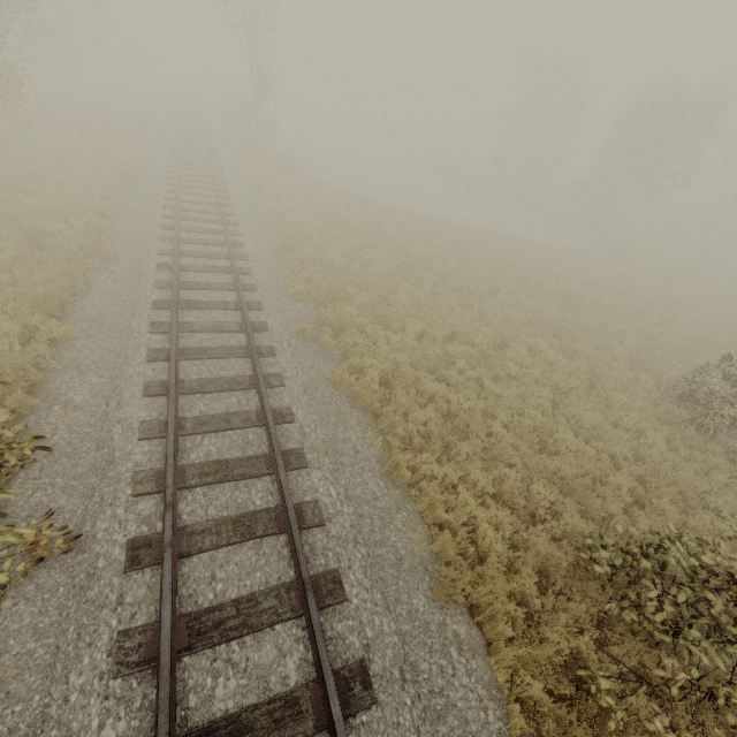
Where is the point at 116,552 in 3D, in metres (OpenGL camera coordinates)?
(-3.10, -2.26, -4.54)

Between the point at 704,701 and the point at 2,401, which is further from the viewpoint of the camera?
the point at 2,401

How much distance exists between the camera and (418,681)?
4.35 metres

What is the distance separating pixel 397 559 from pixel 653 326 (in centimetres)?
1645

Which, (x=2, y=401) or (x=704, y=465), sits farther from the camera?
(x=704, y=465)

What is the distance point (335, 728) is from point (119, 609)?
2.65 m

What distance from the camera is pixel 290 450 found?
6.25 meters

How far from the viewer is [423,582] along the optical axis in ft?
17.3

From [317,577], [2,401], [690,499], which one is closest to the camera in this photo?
[317,577]

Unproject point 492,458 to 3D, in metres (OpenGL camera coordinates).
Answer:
(2.69, -1.97, -8.02)

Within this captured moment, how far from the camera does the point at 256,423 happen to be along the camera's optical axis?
6.55 m

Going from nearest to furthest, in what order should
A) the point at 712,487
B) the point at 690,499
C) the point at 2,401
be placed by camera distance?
1. the point at 2,401
2. the point at 690,499
3. the point at 712,487

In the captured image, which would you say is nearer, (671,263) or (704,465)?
(704,465)

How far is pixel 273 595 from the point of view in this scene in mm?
4512

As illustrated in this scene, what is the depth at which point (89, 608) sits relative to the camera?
4098 millimetres

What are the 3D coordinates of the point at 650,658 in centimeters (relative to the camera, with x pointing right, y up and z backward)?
(394, -405, -515)

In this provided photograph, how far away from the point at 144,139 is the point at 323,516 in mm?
24621

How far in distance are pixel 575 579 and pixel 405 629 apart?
10.4 feet
